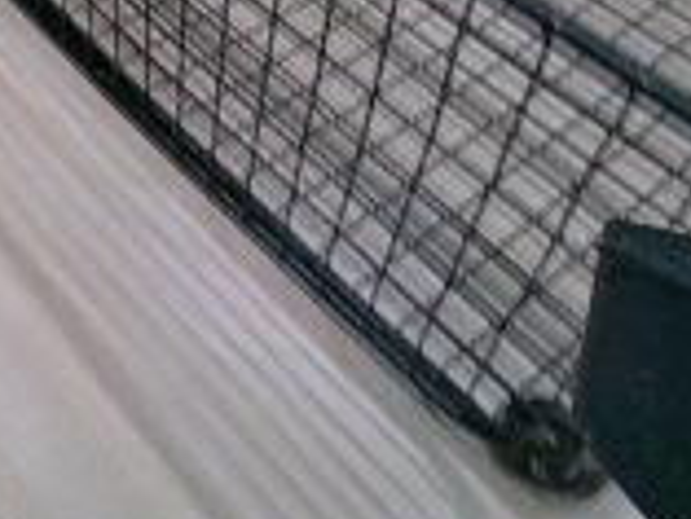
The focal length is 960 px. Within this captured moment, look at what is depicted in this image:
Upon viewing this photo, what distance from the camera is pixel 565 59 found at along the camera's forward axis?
0.281 metres

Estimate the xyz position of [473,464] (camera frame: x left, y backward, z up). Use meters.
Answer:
(-0.025, -0.212, -0.042)

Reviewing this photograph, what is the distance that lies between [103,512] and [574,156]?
5.79 inches

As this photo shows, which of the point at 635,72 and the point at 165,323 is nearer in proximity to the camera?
the point at 635,72

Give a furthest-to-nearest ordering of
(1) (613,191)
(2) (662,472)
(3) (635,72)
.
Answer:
1. (1) (613,191)
2. (3) (635,72)
3. (2) (662,472)

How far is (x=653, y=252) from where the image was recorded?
9.7 centimetres

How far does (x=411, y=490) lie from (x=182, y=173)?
0.312 ft

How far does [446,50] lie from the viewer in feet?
0.910

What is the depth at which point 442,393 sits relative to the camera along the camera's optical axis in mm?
216

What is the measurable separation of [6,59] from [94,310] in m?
0.089

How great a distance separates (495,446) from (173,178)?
0.324ft

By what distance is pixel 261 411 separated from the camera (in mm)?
211

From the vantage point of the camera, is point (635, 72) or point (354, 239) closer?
point (635, 72)

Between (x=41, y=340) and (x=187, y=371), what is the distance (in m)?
0.034

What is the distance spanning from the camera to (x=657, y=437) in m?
0.097

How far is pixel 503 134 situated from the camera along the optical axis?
0.263 metres

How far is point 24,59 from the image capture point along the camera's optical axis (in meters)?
0.260

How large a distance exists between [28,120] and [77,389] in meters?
0.082

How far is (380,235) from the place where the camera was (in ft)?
0.789

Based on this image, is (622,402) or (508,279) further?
(508,279)

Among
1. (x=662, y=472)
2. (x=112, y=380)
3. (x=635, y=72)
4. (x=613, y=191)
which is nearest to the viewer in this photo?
(x=662, y=472)

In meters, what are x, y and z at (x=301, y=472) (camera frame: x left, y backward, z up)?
(0.010, -0.205, -0.044)

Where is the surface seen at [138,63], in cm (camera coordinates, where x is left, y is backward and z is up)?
(5.8, -26.3, 5.5)
